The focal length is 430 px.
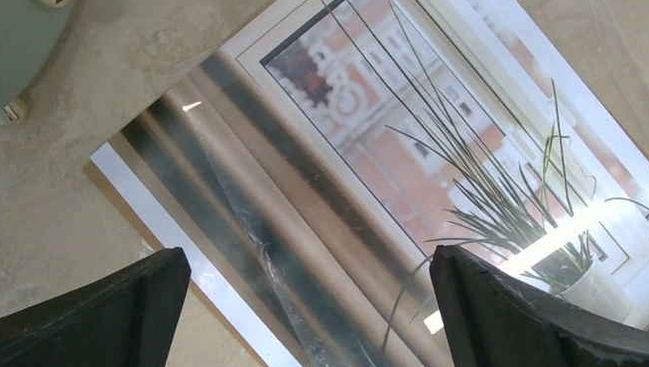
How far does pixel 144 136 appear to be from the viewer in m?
0.291

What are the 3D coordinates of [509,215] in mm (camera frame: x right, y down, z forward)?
(131, 23, 297)

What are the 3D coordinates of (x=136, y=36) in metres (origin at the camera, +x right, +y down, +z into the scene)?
(-0.129, -0.101, 0.294)

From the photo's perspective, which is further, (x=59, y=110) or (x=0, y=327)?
(x=59, y=110)

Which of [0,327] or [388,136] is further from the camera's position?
[388,136]

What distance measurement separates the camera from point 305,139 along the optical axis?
0.294m

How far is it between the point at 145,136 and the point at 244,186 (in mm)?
76

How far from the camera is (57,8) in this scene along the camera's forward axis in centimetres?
25.9

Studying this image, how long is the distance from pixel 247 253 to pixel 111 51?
167mm

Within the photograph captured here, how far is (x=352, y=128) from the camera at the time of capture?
295 mm

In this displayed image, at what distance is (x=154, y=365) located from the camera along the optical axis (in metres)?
0.123

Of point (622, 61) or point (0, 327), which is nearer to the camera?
point (0, 327)

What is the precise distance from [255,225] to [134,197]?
84 mm

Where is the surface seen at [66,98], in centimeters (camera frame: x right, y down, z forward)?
(-17.5, -5.8, 29.2)

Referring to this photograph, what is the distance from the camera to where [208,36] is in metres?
0.296

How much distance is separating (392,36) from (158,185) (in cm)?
19.2

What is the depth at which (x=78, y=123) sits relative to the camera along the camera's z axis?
29.2 centimetres

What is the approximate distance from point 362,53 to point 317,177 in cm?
9.2

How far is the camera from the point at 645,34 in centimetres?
30.6

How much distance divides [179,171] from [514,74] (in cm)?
24.4

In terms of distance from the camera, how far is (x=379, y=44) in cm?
29.7
